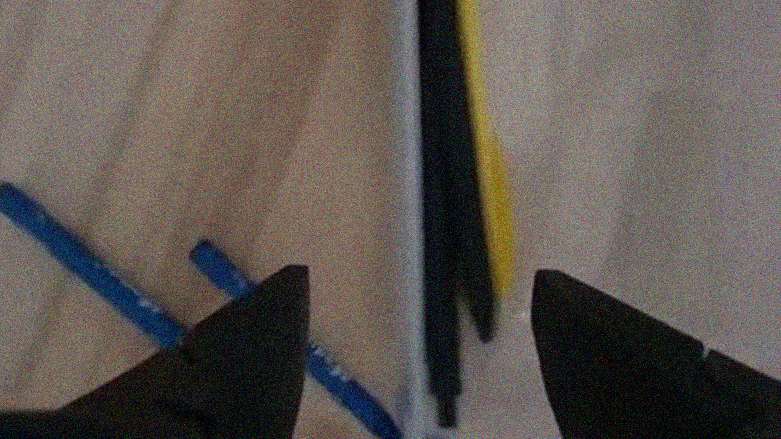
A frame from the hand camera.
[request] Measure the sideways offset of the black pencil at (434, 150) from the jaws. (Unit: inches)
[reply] right 0.3 in
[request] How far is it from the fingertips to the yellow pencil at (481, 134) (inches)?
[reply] 4.1 in
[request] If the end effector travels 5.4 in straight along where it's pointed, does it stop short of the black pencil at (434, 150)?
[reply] nope
